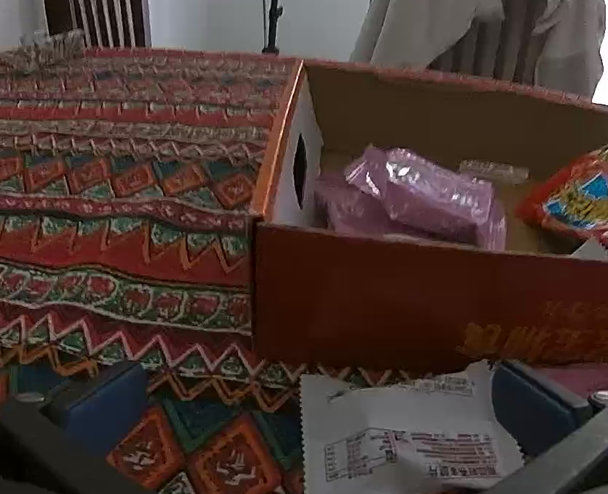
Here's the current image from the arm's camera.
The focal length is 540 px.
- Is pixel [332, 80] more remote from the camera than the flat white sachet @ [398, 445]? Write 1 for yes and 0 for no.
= 1
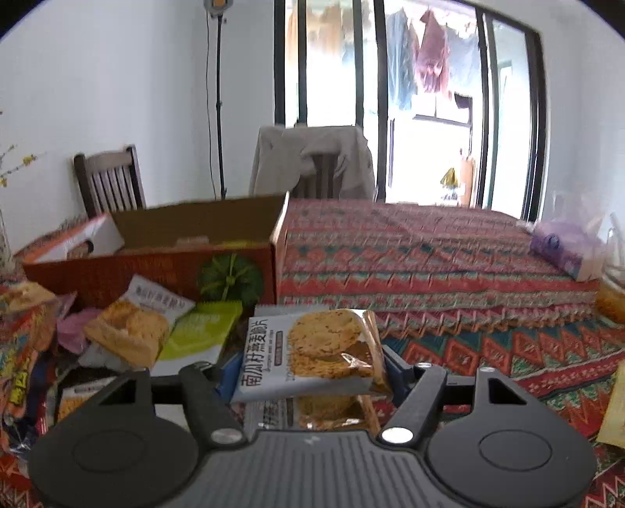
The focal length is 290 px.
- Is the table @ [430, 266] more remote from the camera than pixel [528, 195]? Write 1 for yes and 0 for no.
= 0
